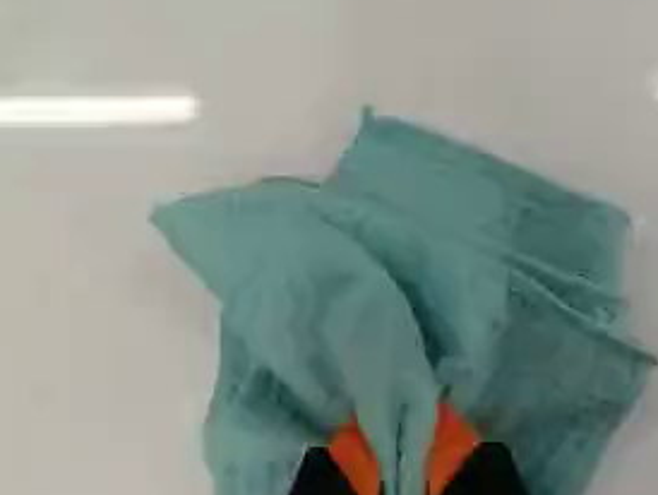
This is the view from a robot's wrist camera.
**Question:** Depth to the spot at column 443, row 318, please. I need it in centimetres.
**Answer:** It's 15.7 centimetres away.

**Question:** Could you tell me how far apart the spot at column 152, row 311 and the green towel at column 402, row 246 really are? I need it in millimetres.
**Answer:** About 126 millimetres.

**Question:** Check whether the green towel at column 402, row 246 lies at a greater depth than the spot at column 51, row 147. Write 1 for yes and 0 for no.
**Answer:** 0

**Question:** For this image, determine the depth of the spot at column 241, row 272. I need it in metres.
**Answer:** Its depth is about 0.181 metres.

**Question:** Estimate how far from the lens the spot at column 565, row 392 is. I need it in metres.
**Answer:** Roughly 0.173 metres from the viewpoint.

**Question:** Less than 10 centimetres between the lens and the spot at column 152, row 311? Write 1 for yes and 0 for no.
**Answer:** 0

